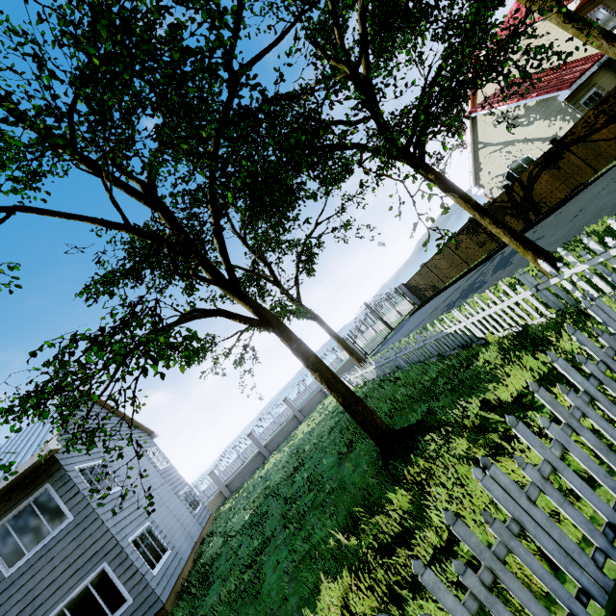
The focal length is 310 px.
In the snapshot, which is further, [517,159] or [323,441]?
[517,159]

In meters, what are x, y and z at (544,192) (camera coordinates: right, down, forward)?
(11.53, -5.61, 15.03)

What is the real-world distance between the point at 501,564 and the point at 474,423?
3.19m

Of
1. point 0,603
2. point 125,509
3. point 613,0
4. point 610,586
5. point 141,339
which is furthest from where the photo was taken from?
point 613,0

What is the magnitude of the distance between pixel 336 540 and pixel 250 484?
46.0ft

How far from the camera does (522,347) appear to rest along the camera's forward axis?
5.49 m

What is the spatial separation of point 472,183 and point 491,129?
10.8ft

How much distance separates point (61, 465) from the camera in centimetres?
991

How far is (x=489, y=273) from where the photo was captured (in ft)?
46.7

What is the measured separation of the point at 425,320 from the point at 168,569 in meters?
15.9

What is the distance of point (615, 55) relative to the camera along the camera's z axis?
38.9ft

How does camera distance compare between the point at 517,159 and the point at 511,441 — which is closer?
the point at 511,441

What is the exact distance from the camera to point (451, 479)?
4070 millimetres

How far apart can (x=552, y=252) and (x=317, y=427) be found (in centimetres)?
1170

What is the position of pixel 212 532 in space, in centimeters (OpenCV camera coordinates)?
(-438, 1028, 1409)

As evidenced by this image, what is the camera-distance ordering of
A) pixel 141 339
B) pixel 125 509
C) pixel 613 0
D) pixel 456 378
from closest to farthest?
pixel 141 339 → pixel 456 378 → pixel 125 509 → pixel 613 0

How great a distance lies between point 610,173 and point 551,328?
35.6ft

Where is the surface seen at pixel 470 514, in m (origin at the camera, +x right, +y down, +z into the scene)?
(1.83, 2.33, 3.47)

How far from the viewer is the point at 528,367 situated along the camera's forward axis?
4.78 m

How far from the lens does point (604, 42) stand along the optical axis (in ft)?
38.6

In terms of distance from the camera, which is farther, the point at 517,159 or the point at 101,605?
the point at 517,159

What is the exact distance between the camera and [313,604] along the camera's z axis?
14.1ft

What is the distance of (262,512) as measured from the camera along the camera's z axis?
10539mm
